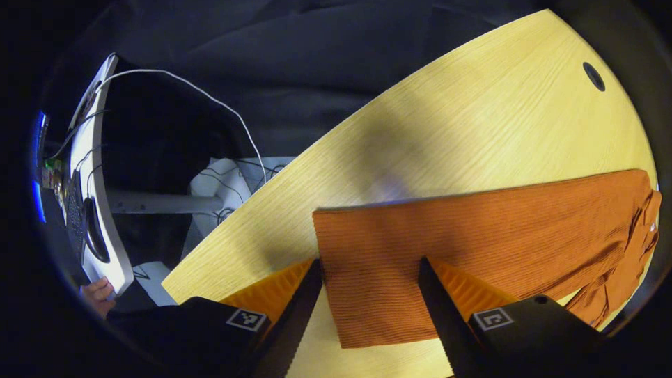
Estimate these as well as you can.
Please report the distance between the lens and point (458, 89). Roughly is fine.
=> roughly 13cm
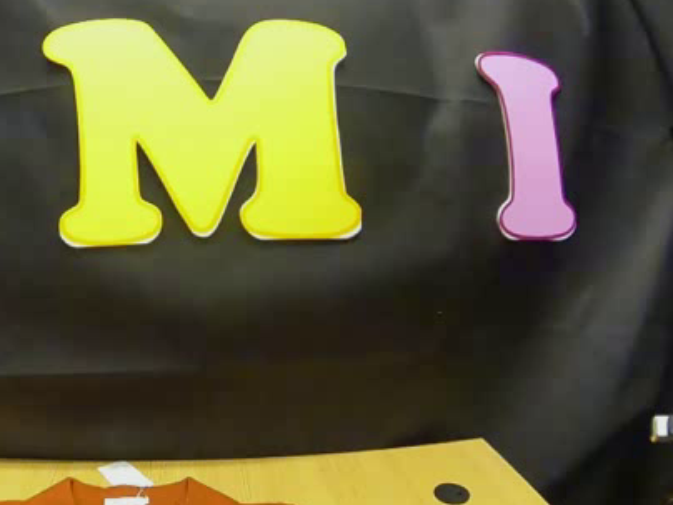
Please report the distance between the lens and point (19, 199). Roughly is fine.
=> roughly 51cm
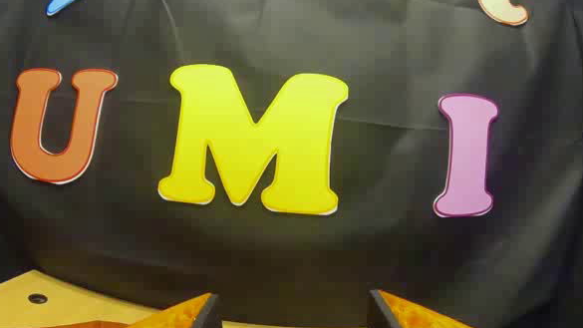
Please report the distance between the lens and point (322, 80). Roughly is fine.
=> roughly 63cm
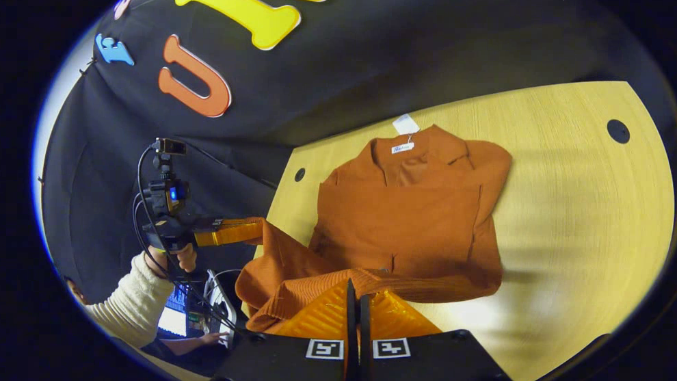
Please report the distance between the lens and point (524, 286). Roughly is fine.
=> roughly 19cm
